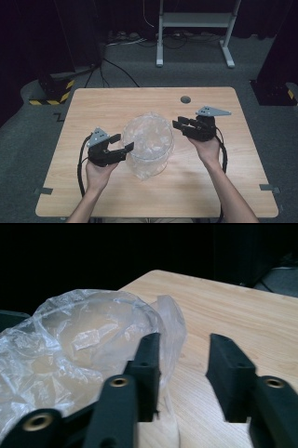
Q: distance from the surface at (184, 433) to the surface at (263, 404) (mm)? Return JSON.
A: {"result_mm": 205}
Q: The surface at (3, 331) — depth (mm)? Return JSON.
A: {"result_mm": 225}
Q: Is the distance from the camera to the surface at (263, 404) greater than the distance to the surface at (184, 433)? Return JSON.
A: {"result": false}
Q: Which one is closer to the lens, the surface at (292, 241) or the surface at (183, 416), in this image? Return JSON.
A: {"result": "surface at (183, 416)"}
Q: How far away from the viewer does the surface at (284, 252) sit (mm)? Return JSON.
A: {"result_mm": 1705}
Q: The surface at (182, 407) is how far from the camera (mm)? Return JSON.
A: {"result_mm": 265}
